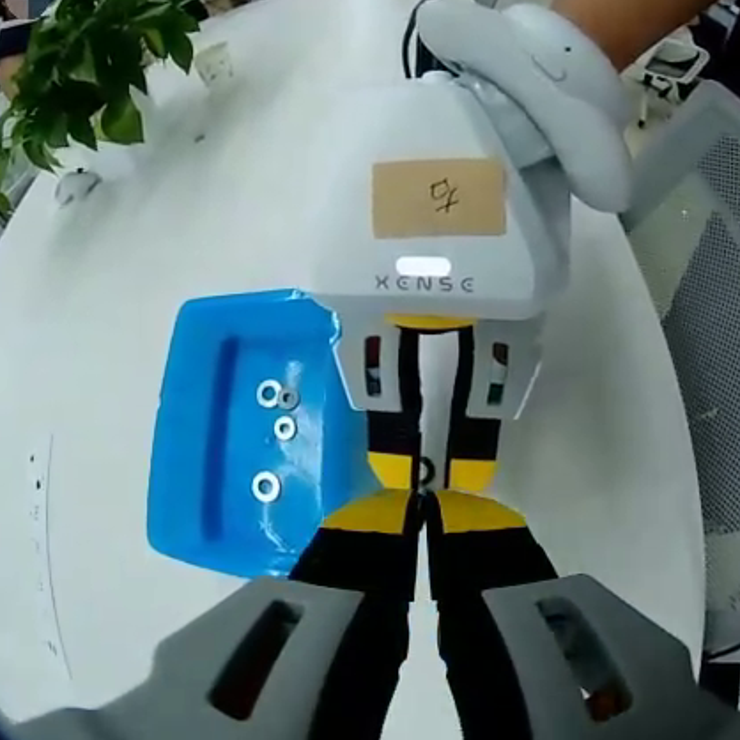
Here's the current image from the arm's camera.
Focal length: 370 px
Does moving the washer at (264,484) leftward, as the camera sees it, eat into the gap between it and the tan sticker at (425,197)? no
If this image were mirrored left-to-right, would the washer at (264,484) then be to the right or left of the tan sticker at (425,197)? right
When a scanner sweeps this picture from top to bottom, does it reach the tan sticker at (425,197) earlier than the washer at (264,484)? yes
